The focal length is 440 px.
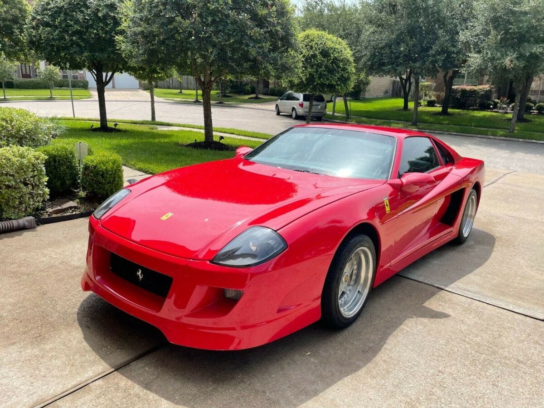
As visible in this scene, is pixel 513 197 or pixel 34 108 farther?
pixel 34 108

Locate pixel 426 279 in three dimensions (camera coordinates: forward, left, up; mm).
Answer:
(4145, -1445, -709)

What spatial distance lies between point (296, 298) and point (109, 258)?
4.24 feet

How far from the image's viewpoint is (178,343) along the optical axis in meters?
2.48

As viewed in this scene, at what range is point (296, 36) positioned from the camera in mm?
11086

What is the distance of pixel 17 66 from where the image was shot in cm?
5262

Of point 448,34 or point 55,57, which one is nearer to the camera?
point 55,57

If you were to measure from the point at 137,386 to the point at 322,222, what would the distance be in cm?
143

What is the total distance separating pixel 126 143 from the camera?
11148mm

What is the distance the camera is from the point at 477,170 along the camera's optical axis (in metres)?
5.16

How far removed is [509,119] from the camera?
80.1 feet

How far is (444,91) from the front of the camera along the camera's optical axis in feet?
119

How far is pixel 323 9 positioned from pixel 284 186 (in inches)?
1129

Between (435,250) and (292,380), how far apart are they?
3.05 meters

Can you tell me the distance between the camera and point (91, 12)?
12.2 m

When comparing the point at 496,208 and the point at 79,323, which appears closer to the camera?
the point at 79,323

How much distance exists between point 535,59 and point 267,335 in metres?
18.9

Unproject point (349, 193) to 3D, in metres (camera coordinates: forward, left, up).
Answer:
(3.21, -0.56, 0.07)

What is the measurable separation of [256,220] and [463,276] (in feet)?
8.38

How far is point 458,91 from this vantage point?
101 feet

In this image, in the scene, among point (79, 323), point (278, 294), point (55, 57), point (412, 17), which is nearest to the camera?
point (278, 294)

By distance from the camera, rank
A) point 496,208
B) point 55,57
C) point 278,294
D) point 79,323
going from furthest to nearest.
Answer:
1. point 55,57
2. point 496,208
3. point 79,323
4. point 278,294

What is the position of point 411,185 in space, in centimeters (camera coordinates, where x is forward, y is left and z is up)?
(367, -116, 16)
